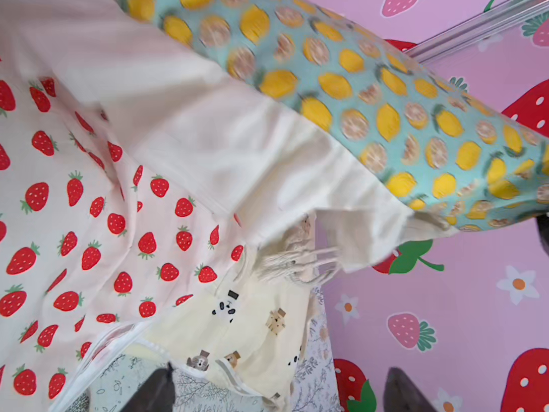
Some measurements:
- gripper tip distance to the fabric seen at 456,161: 219 mm
